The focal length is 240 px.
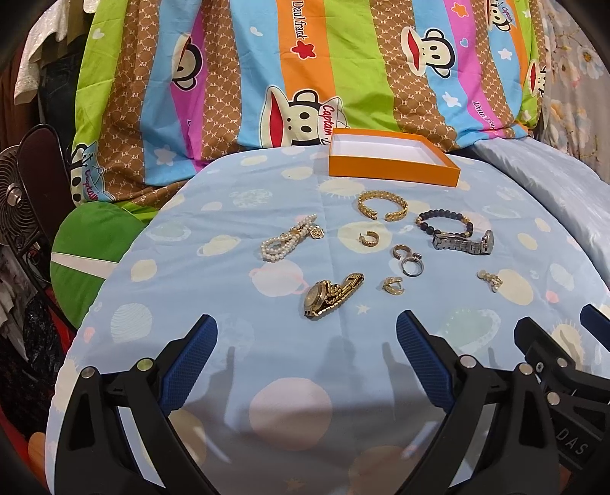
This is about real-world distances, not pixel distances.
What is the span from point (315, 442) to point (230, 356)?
79 mm

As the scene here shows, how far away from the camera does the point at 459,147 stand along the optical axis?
0.456 metres

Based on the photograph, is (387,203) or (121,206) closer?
(387,203)

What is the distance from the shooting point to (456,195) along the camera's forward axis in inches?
11.16

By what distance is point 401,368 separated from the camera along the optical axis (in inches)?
4.91

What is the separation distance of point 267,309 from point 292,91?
52.0 cm

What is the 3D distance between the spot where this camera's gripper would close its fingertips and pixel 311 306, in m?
0.030

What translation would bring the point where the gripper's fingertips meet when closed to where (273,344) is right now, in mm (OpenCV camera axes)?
(-20, 30, 16)

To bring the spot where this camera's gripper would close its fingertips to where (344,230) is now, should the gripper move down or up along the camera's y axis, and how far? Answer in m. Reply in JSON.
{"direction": "up", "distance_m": 0.051}

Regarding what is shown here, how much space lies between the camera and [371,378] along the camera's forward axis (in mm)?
123

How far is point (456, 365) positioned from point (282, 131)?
552mm

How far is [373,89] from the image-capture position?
0.475 meters

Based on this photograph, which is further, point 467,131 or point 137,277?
point 467,131

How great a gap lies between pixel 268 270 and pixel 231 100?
1.760 feet

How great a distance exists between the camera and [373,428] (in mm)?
98

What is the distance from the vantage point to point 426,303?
16.0 centimetres

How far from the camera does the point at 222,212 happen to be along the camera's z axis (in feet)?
0.914

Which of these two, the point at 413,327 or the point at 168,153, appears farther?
the point at 168,153

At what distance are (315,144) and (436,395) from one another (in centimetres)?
52.4

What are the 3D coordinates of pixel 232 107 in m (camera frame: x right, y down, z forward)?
(-0.188, -0.363, 0.515)

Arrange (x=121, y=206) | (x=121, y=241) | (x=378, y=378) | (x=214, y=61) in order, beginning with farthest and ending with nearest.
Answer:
(x=214, y=61)
(x=121, y=206)
(x=121, y=241)
(x=378, y=378)

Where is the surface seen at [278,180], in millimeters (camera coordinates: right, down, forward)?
(-38, -98, 335)

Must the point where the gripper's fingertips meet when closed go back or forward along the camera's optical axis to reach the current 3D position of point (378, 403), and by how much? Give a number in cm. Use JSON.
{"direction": "back", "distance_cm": 2.1}

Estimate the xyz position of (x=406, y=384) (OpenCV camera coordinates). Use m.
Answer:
(0.062, 0.084, 0.116)

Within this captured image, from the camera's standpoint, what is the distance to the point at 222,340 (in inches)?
5.85

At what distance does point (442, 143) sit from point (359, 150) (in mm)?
246

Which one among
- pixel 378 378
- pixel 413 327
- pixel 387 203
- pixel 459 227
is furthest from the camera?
pixel 387 203
